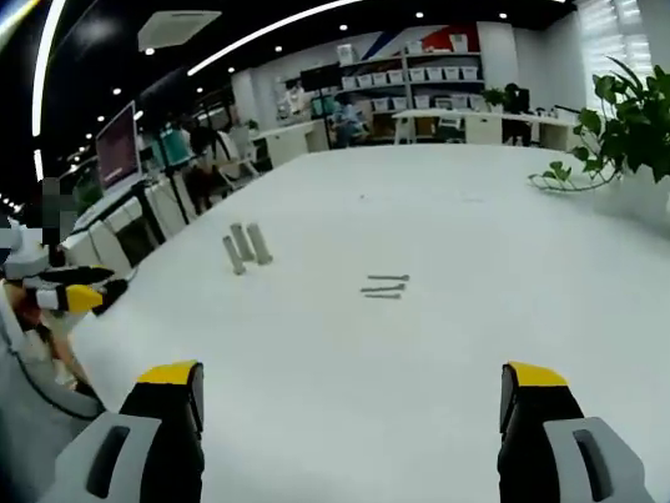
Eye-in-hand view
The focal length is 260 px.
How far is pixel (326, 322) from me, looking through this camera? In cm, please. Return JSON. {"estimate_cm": 28.1}
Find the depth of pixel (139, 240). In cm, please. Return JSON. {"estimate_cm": 171.5}
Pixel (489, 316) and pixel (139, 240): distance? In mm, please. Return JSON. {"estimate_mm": 2291}
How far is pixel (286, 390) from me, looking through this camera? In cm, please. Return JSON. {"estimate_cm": 21.5}
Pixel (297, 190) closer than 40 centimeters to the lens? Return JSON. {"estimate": false}
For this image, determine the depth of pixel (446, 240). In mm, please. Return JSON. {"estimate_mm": 369}
